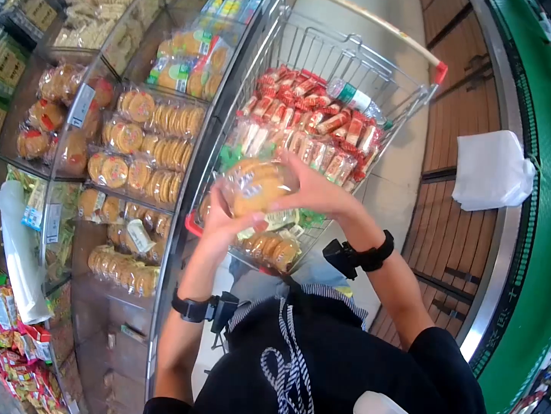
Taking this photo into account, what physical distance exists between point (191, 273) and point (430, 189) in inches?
57.86

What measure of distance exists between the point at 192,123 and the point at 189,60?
0.270m

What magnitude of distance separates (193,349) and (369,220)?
0.335 meters

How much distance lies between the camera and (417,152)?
4.564 ft

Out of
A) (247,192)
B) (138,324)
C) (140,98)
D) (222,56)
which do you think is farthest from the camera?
(138,324)

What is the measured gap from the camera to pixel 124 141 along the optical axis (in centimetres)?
51.6

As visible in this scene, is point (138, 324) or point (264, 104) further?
point (138, 324)

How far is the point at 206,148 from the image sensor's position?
28.89 inches

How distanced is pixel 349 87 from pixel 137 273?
816mm

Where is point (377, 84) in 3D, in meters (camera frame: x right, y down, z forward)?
(0.303, -0.354, 0.571)

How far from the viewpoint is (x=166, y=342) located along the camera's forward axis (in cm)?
28.8

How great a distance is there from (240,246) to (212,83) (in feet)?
1.679

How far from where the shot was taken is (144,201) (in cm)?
55.9

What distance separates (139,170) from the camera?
53.8cm

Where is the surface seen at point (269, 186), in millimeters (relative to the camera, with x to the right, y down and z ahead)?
(-8, -29, 327)

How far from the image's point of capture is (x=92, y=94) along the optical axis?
14.59 inches

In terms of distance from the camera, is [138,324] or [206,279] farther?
[138,324]

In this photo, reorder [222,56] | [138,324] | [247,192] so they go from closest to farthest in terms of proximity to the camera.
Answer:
[247,192] < [222,56] < [138,324]

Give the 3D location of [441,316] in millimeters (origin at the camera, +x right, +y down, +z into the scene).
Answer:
(793, 516, 815)

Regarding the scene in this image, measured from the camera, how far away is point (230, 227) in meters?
0.320

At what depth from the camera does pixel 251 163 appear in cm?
34.3

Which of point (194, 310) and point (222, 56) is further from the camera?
point (222, 56)

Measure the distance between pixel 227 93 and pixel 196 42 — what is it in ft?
0.730
